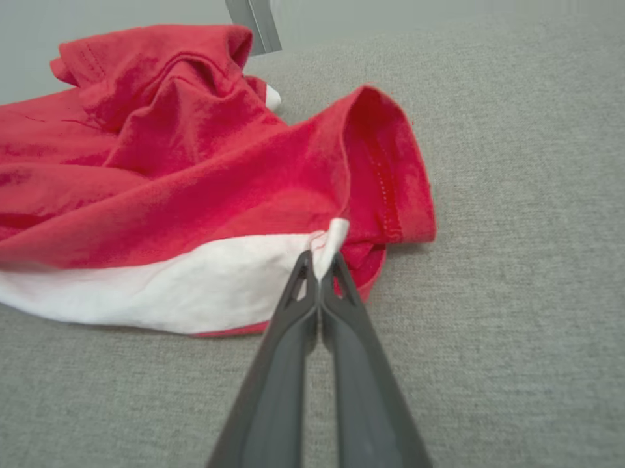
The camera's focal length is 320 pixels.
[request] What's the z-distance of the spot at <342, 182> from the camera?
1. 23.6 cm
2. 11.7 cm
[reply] 2.
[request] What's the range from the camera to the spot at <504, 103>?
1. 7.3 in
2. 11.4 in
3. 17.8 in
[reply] 1.
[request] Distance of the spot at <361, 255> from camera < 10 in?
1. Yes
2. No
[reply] 1.
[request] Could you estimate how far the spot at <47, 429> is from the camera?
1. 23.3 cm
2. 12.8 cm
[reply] 2.
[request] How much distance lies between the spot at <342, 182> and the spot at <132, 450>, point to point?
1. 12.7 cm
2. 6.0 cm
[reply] 1.
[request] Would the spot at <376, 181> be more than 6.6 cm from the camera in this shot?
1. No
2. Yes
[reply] 2.
